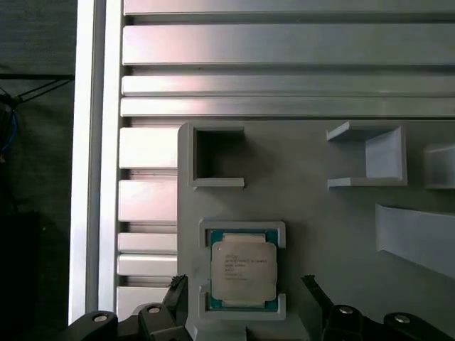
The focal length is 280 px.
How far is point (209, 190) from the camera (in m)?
0.203
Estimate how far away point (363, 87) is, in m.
0.210
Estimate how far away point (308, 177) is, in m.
0.201
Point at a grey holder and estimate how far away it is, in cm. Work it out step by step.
Pixel: (384, 142)
Edges: (365, 122), (367, 185)
Span in pixels = sqrt((367 - 365)^2 + (185 - 122)^2) = 63 px
Physical span ≈ 3.7 cm
Depth = focal length * physical span / span in pixels = 280 * 3.7 / 63 = 16.4 cm
